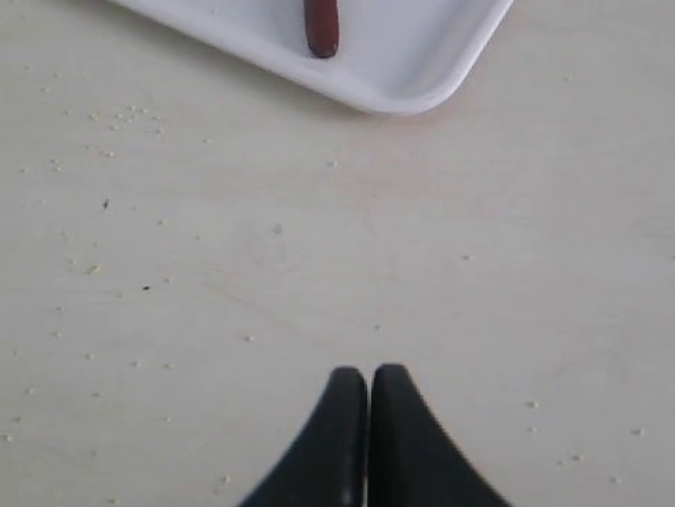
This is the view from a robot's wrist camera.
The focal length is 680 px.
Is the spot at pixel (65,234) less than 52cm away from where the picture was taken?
yes

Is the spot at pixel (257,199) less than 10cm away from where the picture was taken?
no

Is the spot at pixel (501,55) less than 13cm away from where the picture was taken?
no

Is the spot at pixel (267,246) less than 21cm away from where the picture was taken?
no

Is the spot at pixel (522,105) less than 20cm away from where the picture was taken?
no

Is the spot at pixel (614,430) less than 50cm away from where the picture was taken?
yes

